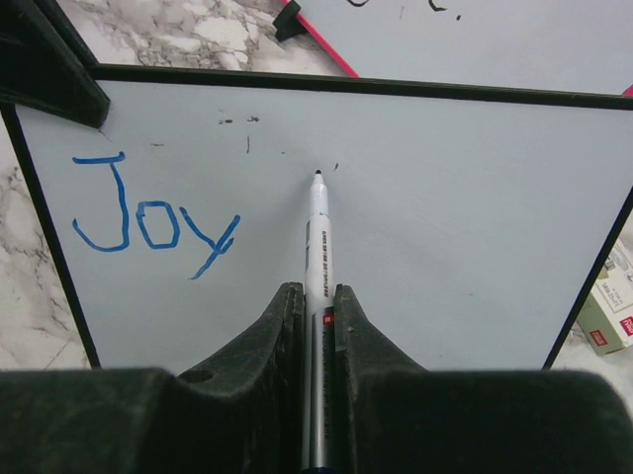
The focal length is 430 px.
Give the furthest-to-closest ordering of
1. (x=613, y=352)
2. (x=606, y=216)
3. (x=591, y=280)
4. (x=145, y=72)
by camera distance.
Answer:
(x=613, y=352), (x=591, y=280), (x=606, y=216), (x=145, y=72)

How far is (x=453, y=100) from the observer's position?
18.3 cm

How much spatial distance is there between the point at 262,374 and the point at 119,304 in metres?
0.188

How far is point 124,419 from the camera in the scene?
0.038m

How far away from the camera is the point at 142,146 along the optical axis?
7.53 inches

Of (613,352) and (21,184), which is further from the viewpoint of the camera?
(21,184)

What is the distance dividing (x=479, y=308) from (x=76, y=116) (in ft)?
0.754

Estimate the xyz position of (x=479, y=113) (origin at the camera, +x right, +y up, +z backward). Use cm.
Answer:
(7.2, 5.5, -18.7)

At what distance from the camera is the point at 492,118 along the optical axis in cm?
18.8

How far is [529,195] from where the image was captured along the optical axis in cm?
21.1

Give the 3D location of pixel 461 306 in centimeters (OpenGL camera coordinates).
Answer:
(8.7, -4.2, -25.3)

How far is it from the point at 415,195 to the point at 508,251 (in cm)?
6.7

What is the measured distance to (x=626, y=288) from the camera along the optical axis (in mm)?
328

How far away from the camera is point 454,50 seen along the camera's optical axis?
1.135 feet

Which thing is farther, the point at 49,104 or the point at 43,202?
the point at 43,202

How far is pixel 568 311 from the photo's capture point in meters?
0.259

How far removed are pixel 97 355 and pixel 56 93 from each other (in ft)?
0.522

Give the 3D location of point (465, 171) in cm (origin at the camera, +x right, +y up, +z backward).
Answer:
(7.2, 3.2, -20.3)

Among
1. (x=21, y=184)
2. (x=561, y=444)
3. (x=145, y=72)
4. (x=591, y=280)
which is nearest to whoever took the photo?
(x=561, y=444)

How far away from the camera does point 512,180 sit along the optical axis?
206 millimetres

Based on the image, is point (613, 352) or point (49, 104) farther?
point (613, 352)

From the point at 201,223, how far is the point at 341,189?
0.071 metres

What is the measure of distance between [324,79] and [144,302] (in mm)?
154
